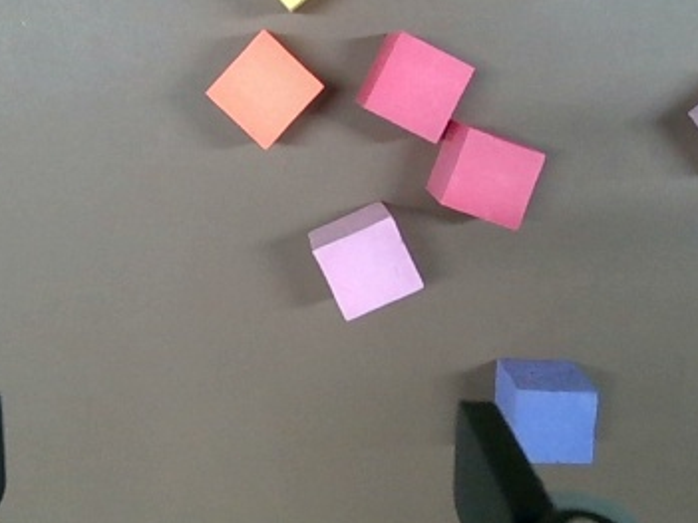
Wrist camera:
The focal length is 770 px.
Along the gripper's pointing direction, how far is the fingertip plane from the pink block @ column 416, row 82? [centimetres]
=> 39.1
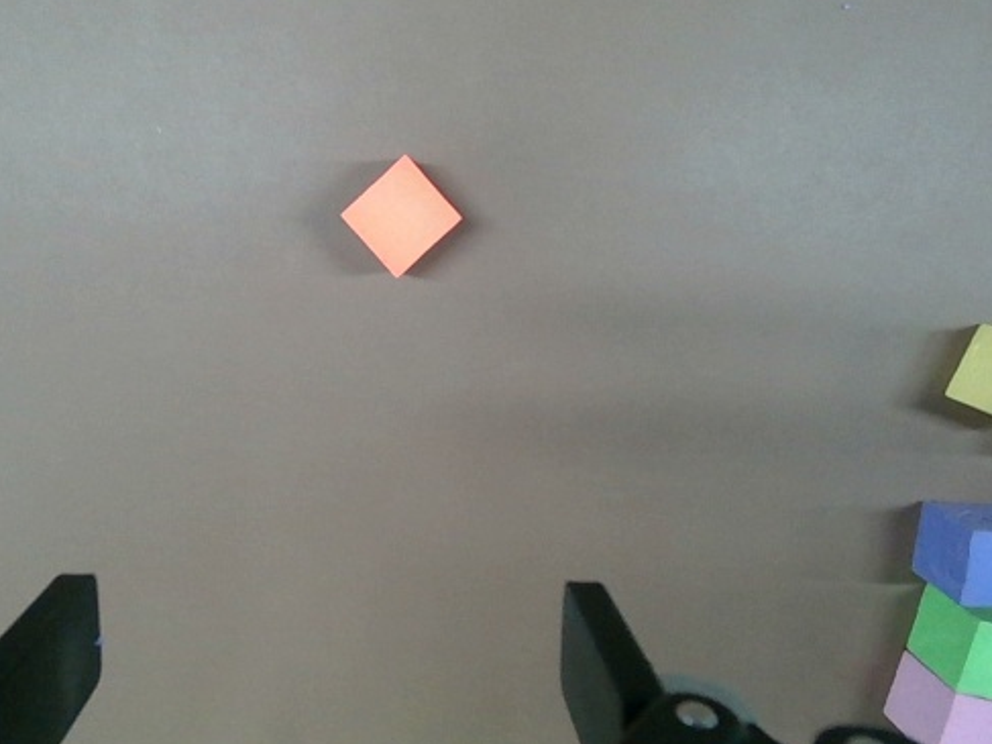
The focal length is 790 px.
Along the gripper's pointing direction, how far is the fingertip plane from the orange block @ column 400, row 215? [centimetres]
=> 39.5
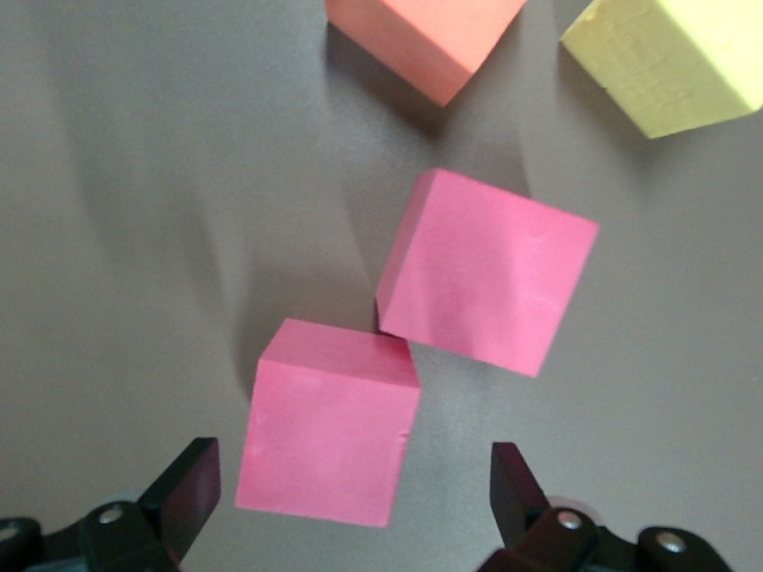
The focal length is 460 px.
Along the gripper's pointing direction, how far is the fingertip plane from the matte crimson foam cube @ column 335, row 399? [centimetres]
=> 0.5
